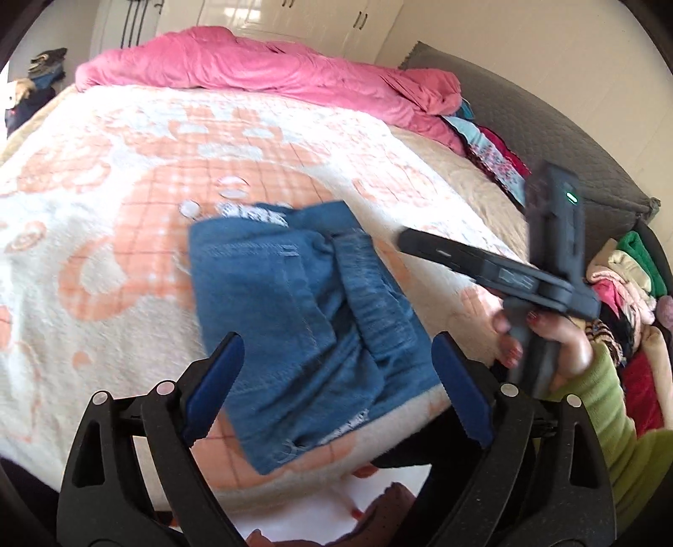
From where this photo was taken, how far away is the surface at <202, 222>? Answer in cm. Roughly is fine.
The distance between the lens and the surface at <202, 222> is 19 centimeters.

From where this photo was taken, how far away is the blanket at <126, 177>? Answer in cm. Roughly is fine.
The distance between the lens and the blanket at <126, 177> is 24 centimeters.

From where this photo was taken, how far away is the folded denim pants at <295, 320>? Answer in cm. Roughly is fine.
The distance between the lens and the folded denim pants at <295, 320> is 16 centimeters.

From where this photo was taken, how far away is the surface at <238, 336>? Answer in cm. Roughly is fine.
The distance between the lens and the surface at <238, 336> is 10 centimeters.

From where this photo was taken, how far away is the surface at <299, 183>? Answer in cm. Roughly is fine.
The distance between the lens and the surface at <299, 183> is 35 centimeters.

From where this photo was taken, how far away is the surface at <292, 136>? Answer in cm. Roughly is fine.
The distance between the lens and the surface at <292, 136> is 45 centimeters.

